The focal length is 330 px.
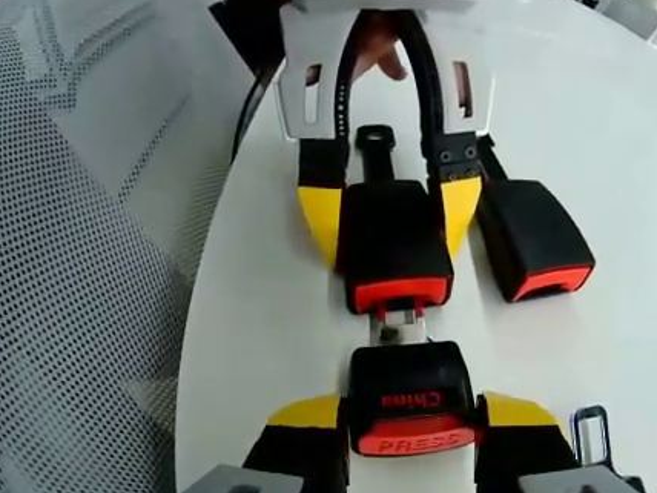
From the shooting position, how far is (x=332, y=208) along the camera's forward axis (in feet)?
0.498

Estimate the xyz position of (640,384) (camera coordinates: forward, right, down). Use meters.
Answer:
(0.105, 0.169, 0.078)

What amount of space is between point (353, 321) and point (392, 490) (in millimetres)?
84

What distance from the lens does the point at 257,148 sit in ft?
0.839

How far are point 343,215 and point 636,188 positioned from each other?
26.3cm

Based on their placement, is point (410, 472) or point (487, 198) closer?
point (410, 472)

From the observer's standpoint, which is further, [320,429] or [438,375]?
[438,375]

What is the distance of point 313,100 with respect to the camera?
130mm

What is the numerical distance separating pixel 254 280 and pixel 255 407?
2.77 inches

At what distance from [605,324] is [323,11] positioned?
0.707 ft

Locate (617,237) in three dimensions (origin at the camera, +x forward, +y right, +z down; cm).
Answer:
(16.5, 20.4, -1.0)

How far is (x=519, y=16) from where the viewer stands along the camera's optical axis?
45.4 cm

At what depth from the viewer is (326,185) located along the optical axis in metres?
0.147

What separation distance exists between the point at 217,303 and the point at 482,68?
0.181 metres

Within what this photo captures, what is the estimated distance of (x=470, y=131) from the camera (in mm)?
135

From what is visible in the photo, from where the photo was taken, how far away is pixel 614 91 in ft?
0.912

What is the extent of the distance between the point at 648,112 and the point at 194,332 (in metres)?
0.563

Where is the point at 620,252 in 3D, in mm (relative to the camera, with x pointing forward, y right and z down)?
(157, 198, 2)

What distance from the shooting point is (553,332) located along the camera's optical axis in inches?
5.38

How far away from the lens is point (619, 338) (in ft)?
0.408

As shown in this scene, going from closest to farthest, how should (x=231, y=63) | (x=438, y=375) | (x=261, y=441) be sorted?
(x=261, y=441)
(x=438, y=375)
(x=231, y=63)

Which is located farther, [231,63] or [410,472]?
[231,63]

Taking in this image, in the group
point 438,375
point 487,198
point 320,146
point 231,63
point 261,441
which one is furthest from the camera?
point 231,63
